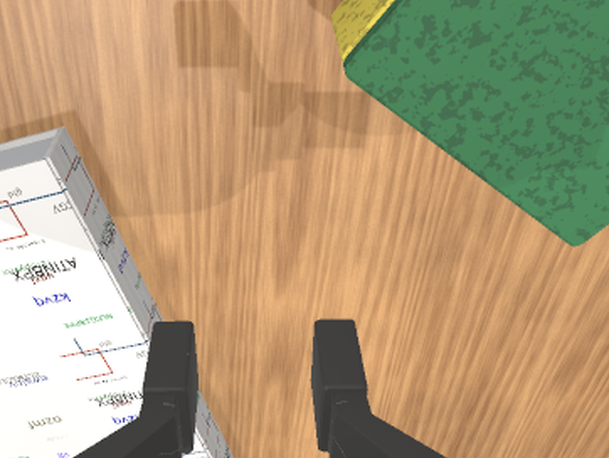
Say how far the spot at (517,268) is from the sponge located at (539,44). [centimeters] 11 centimetres.
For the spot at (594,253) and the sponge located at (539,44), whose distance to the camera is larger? The spot at (594,253).
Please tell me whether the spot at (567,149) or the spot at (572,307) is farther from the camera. The spot at (572,307).
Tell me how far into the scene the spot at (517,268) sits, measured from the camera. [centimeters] 24 centimetres.
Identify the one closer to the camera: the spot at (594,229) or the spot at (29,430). The spot at (594,229).
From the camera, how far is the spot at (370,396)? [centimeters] 28 centimetres.
